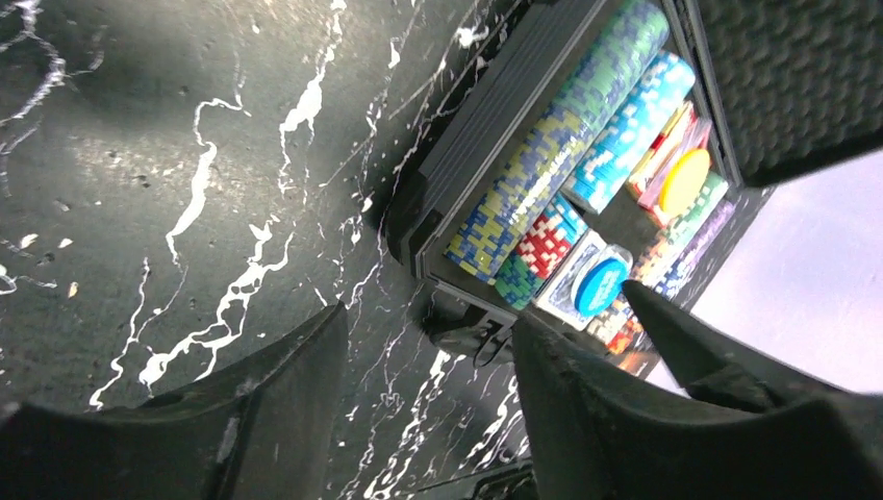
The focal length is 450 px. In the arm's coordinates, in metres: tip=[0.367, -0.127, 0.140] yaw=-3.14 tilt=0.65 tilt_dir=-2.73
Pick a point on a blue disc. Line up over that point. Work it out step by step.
Blue disc: pixel (599, 289)
Where the gripper would land: (291, 171)
Error right in the picture ~ 0.181 m
Error up in the picture ~ -0.111 m
Picture right, in the arm's axes = (cos(yaw), sin(yaw)) = (cos(-3.14), sin(-3.14)) = (-1.000, -0.002)
Picture up, in the arm's axes = (-sin(yaw), cos(yaw)) = (0.002, -1.000)
Move = error right * picture right + error up * picture up = 0.181 * (-1.000, -0.002) + (-0.111) * (0.002, -1.000) = (-0.181, 0.111) m
New position = tip + move = (0.367, -0.127) + (-0.181, 0.111) = (0.186, -0.016) m
Length of the move = sqrt((-0.181)**2 + 0.111**2) = 0.212 m
Already lined up (within 0.02 m)? 0.212 >= 0.02, so no
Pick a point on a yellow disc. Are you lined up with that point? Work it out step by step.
Yellow disc: pixel (685, 179)
Where the gripper would land: (291, 171)
Error right in the picture ~ 0.247 m
Error up in the picture ~ -0.040 m
Picture right, in the arm's axes = (cos(yaw), sin(yaw)) = (cos(-3.14), sin(-3.14)) = (-1.000, -0.002)
Picture up, in the arm's axes = (-sin(yaw), cos(yaw)) = (0.002, -1.000)
Move = error right * picture right + error up * picture up = 0.247 * (-1.000, -0.002) + (-0.040) * (0.002, -1.000) = (-0.247, 0.040) m
New position = tip + move = (0.367, -0.127) + (-0.247, 0.040) = (0.120, -0.087) m
Length of the move = sqrt((-0.247)**2 + 0.040**2) = 0.250 m
Lined up (within 0.02 m)? 0.250 >= 0.02, so no
